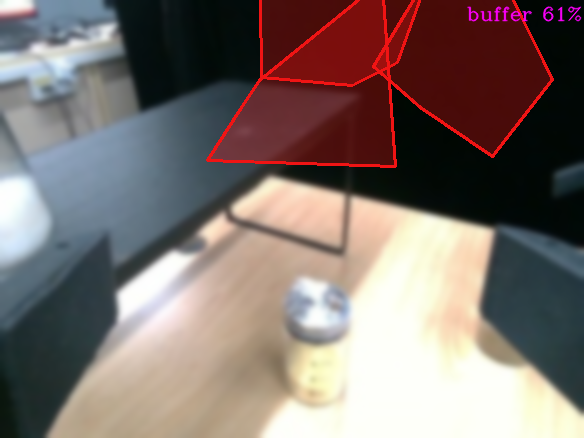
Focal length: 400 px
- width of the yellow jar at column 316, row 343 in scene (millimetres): 52
